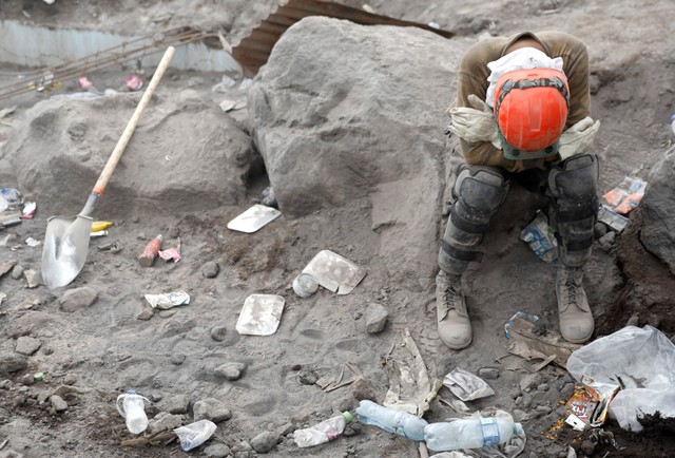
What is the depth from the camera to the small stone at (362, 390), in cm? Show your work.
Edge pixels: (351, 391), (375, 392)
Real size across the view ≈ 11.3 cm
Size in pixels = √((375 - 351)² + (392 - 391)²) = 24 px
Focal length ≈ 760 px
Distance from the camera = focal length × real size / size in pixels = 760 × 11.3 / 24 = 357.8 cm
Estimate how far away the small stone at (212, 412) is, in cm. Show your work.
Edge pixels: (192, 407), (232, 413)
Real size across the view ≈ 17.8 cm
Size in pixels = √((232 - 192)² + (413 - 407)²) = 40 px
Distance from the camera = focal length × real size / size in pixels = 760 × 17.8 / 40 = 338.2 cm
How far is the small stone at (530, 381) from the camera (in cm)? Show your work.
Edge pixels: (519, 389), (540, 375)
Real size across the view ≈ 11.4 cm
Size in pixels = √((540 - 519)² + (389 - 375)²) = 25 px
Distance from the camera = focal length × real size / size in pixels = 760 × 11.4 / 25 = 346.6 cm
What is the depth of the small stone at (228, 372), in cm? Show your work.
Edge pixels: (214, 371), (244, 371)
Real size across the view ≈ 14.8 cm
Size in pixels = 244 - 214 = 30 px
Distance from the camera = focal length × real size / size in pixels = 760 × 14.8 / 30 = 374.9 cm
